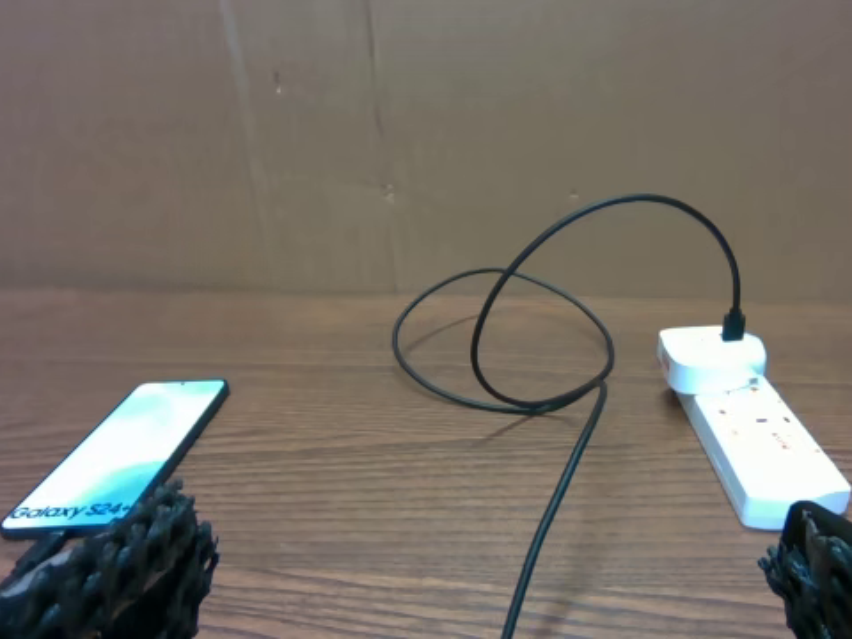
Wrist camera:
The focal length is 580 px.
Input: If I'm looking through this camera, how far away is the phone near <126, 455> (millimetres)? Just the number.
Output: 388
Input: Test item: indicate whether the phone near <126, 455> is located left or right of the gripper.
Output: left
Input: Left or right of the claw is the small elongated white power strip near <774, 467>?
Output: right
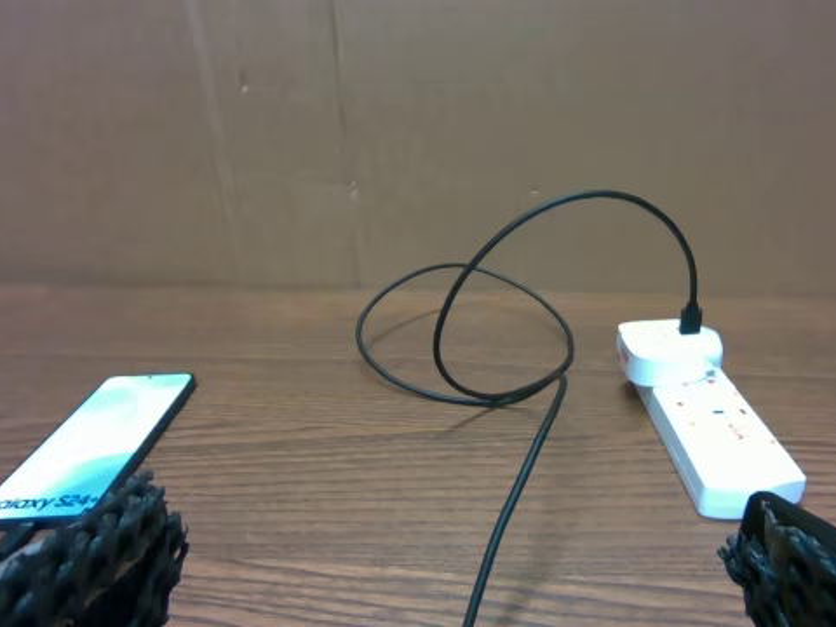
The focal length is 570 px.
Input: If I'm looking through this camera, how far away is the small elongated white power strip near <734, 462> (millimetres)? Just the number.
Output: 335
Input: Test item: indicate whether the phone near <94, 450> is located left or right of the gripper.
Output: left
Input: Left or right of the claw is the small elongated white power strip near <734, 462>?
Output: right
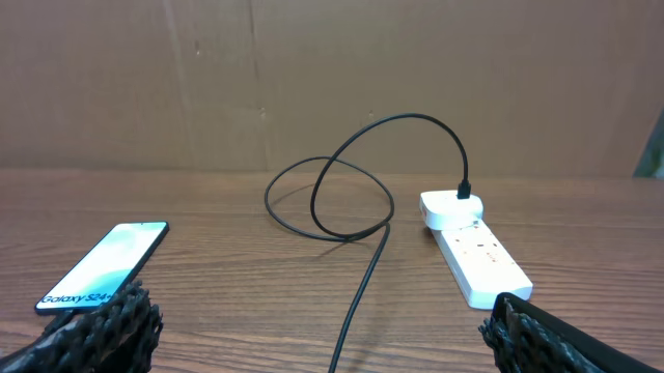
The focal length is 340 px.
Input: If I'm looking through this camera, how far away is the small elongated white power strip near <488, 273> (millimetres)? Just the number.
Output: 338
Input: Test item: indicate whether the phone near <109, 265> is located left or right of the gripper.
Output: left
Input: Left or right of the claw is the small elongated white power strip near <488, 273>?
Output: right
